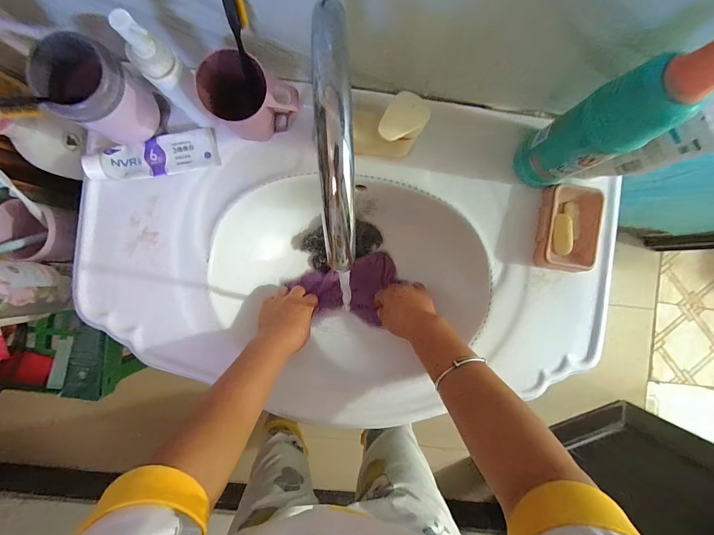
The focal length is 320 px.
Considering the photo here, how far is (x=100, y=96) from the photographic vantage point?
0.343 metres

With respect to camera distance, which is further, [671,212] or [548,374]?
[671,212]

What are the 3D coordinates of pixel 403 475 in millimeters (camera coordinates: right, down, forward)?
(84, 377, 588)

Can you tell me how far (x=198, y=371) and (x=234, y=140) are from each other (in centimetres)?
33.0

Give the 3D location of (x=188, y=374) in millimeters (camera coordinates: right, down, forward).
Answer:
(-236, 149, 453)

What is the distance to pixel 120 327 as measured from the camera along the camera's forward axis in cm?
45.8

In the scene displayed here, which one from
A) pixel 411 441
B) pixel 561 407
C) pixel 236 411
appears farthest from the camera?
pixel 561 407

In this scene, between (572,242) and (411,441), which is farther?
(411,441)

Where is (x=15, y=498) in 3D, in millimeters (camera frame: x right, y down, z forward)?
(-1087, 733, 1031)

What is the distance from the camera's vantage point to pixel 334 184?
0.193 metres

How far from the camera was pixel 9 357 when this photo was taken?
535 millimetres

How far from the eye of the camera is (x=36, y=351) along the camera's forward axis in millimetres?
556

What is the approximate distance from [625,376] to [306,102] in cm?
150.1

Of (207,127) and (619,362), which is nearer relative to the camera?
(207,127)

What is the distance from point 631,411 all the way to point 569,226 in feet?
3.407

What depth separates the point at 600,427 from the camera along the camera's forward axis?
1.101 metres

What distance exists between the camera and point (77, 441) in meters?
1.403

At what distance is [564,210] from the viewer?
47.8cm

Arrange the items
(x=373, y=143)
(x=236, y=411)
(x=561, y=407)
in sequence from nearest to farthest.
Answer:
1. (x=236, y=411)
2. (x=373, y=143)
3. (x=561, y=407)

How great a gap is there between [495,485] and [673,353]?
4.522 feet

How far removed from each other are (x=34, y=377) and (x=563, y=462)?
2.564ft

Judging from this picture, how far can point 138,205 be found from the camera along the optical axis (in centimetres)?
45.5

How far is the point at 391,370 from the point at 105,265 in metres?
0.436
